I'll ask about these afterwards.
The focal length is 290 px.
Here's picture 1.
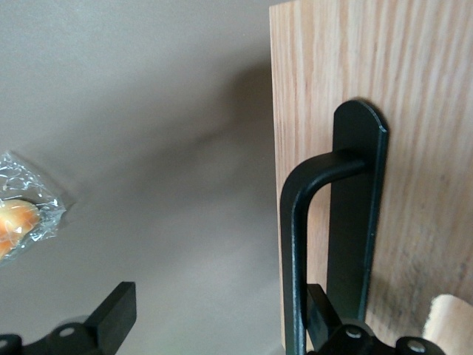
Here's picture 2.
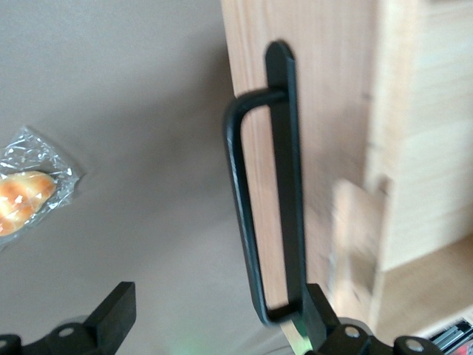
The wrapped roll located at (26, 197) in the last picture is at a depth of 316 millimetres.
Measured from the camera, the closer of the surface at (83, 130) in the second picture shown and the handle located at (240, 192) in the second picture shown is the handle located at (240, 192) in the second picture shown.
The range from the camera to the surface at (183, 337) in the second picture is 531 millimetres.
